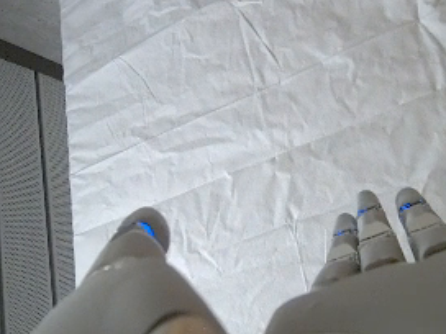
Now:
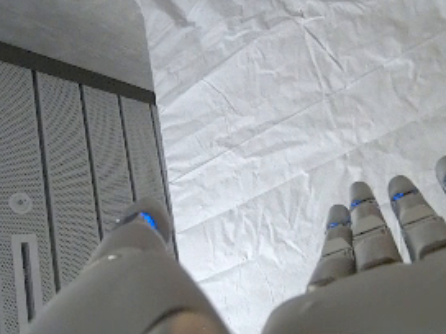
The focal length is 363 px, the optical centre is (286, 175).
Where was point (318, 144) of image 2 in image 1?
[245, 144]
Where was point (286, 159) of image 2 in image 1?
[208, 158]
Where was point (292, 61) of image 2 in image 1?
[223, 47]
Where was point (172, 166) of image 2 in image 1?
[76, 155]
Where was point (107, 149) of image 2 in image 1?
[15, 132]
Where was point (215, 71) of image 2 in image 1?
[135, 50]
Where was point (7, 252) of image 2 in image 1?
out of view
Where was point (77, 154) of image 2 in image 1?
out of view
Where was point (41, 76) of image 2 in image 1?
out of view
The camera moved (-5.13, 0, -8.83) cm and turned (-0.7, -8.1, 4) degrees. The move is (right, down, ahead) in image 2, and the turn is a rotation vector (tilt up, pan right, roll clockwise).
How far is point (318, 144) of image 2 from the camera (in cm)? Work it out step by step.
In image 1: (245, 144)
Lens distortion: small
Without the rotation = (245, 144) rotated by (0.7, 8.1, -4) degrees = (294, 141)
Parallax in x = 294 − 318 = -24 px
Pixels from centre = 294 − 286 = 8 px
Depth = (focal length × move right − pixels from centre × move ahead) ÷ parallax = (363 × (-5.13) − 8 × (-8.83)) ÷ (-24) = (-1862.19 − (-70.64)) ÷ (-24) = -1791.55 ÷ (-24) = 74.6 cm
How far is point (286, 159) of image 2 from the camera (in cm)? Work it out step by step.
In image 1: (208, 158)
Lens distortion: small
Without the rotation = (208, 158) rotated by (0.7, 8.1, -4) degrees = (259, 158)
Parallax in x = 259 − 286 = -27 px
Pixels from centre = 259 − 286 = -27 px
Depth = (focal length × move right − pixels from centre × move ahead) ÷ parallax = (363 × (-5.13) − (-27) × (-8.83)) ÷ (-27) = (-1862.19 − 238.41) ÷ (-27) = -2100.6 ÷ (-27) = 77.8 cm
